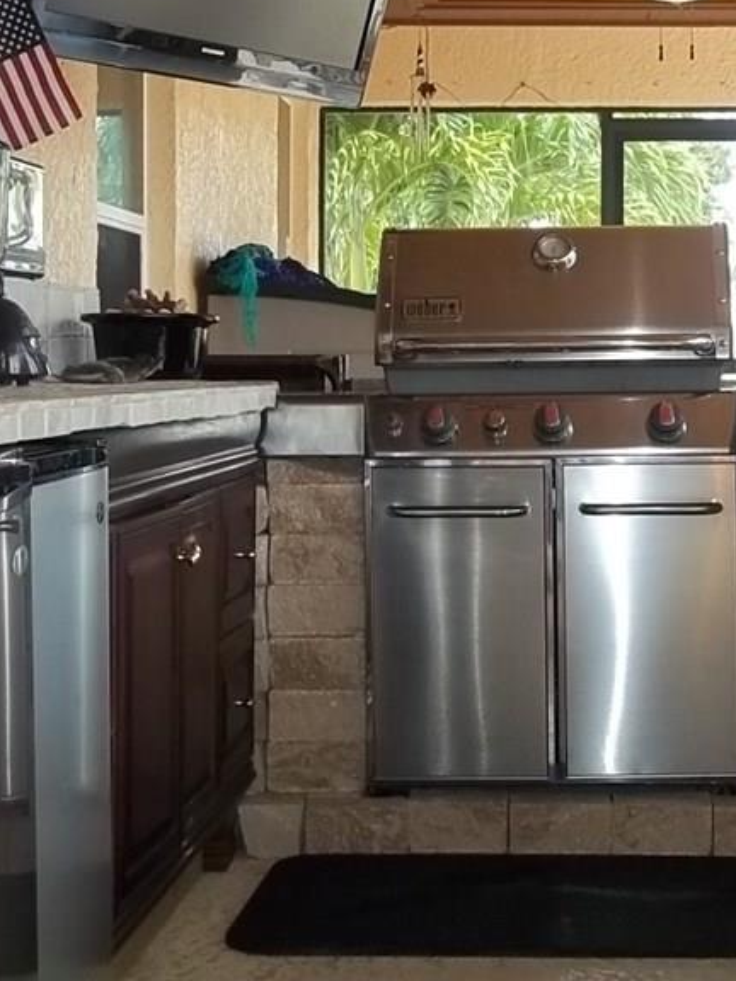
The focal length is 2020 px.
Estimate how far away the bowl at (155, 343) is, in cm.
365.0
